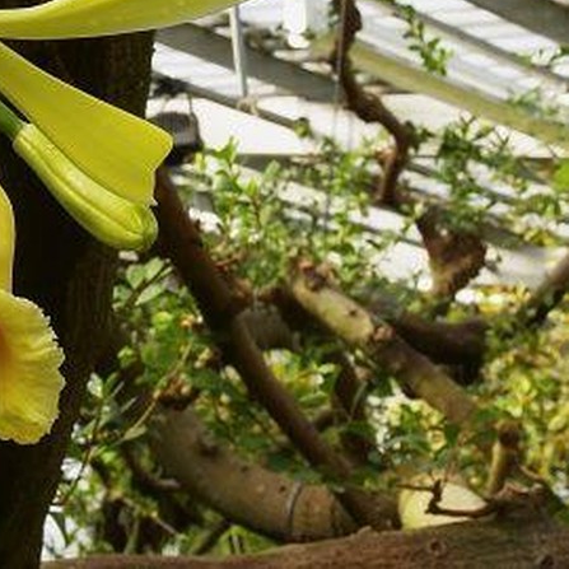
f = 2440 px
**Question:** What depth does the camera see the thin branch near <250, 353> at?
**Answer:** 1.148 metres.

